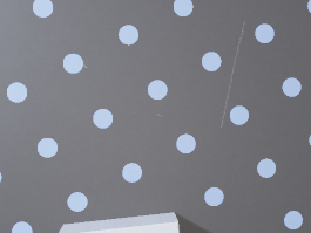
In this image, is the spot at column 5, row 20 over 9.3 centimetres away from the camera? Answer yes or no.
yes
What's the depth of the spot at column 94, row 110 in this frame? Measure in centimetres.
approx. 19.8 centimetres
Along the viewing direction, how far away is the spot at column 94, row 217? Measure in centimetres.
approx. 19.8 centimetres
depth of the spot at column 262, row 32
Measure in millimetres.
approx. 201 millimetres
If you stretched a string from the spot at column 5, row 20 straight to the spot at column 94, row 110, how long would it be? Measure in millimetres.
approx. 48 millimetres
